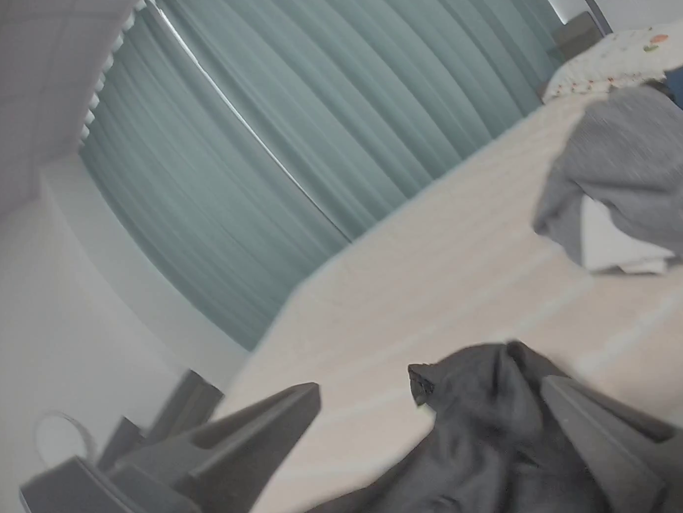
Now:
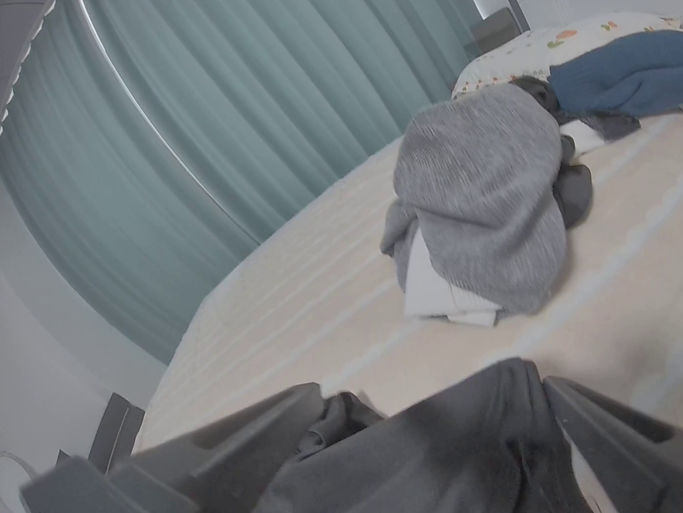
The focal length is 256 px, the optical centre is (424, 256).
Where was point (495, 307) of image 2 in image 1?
[669, 254]
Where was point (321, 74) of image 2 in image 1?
[414, 81]
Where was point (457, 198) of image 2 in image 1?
[636, 169]
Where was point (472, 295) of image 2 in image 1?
[651, 245]
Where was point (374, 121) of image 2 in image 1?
[465, 127]
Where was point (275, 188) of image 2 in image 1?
[370, 188]
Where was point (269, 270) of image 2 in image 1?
[381, 258]
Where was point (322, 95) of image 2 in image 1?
[416, 101]
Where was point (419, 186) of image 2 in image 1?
[595, 163]
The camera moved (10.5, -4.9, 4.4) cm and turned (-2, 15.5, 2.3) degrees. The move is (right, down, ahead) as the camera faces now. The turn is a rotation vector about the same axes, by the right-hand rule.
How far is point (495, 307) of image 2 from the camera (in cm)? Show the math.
In image 1: (669, 254)
Lens distortion: too large to triangulate
Estimated depth ≈ 16.1 cm
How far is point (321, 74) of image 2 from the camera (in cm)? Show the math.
In image 1: (414, 81)
Lens distortion: too large to triangulate
Estimated depth ≈ 99.3 cm
